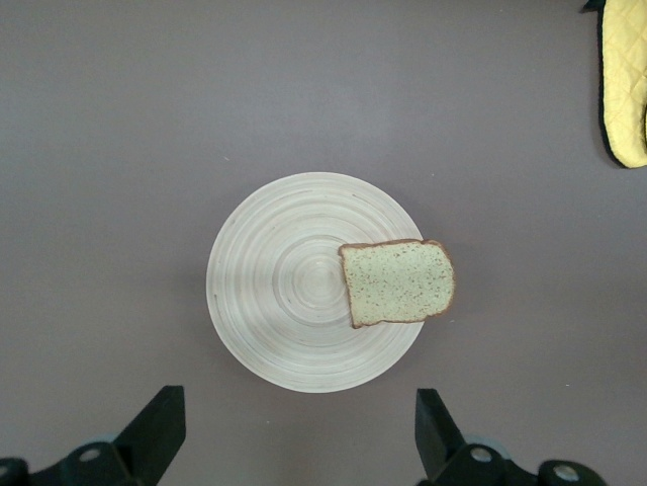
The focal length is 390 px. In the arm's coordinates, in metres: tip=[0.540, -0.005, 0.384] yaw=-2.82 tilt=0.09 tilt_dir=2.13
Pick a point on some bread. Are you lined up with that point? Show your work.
Bread: at (400, 280)
Going straight down, the gripper lands at: (313, 244)
Error right in the picture ≈ 0.113 m
Error up in the picture ≈ -0.044 m
Picture right, in the arm's axes = (cos(yaw), sin(yaw)) = (cos(-2.82), sin(-2.82)) = (-0.949, -0.316)
Picture up, in the arm's axes = (-sin(yaw), cos(yaw)) = (0.316, -0.949)
Move = error right · picture right + error up · picture up = 0.113 · (-0.949, -0.316) + (-0.044) · (0.316, -0.949) = (-0.121, 0.006) m
Goal = tip + move = (0.540, -0.005) + (-0.121, 0.006) = (0.419, 0.001) m
Distance to move = √((-0.121)² + 0.006²) = 0.121 m
Lined up (within 0.02 m)? 0.121 ≥ 0.02, so no
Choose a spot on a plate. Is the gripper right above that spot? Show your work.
Plate: at (277, 301)
Going straight down, the gripper lands at: (313, 244)
Error right in the picture ≈ -0.052 m
Error up in the picture ≈ -0.077 m
Picture right, in the arm's axes = (cos(yaw), sin(yaw)) = (cos(-2.82), sin(-2.82)) = (-0.949, -0.316)
Picture up, in the arm's axes = (-sin(yaw), cos(yaw)) = (0.316, -0.949)
Move = error right · picture right + error up · picture up = -0.052 · (-0.949, -0.316) + (-0.077) · (0.316, -0.949) = (0.025, 0.090) m
Goal = tip + move = (0.540, -0.005) + (0.025, 0.090) = (0.565, 0.085) m
Distance to move = √(0.025² + 0.090²) = 0.093 m
Lined up (within 0.02 m)? 0.093 ≥ 0.02, so no
